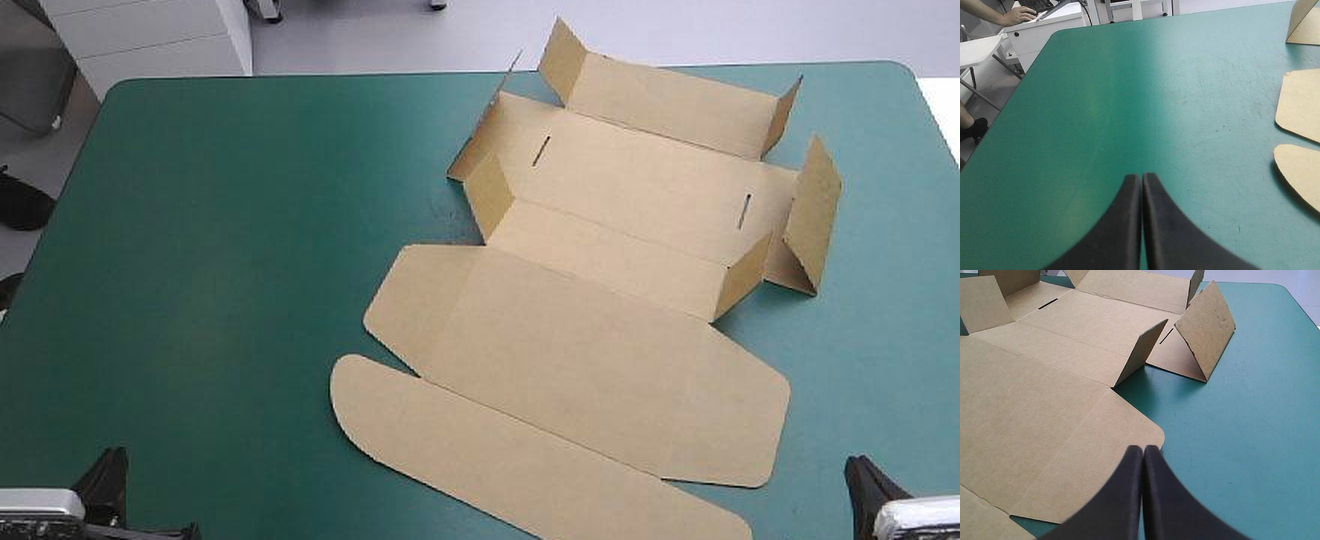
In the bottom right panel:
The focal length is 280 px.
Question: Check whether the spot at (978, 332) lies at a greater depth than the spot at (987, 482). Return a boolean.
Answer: True

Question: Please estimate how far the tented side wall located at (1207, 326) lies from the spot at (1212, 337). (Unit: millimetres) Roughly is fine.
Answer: 19 mm.

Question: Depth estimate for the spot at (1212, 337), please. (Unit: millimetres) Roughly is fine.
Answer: 444 mm.

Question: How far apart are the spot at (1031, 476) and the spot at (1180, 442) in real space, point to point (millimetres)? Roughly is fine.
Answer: 165 mm.

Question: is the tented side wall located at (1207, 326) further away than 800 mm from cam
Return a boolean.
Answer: False

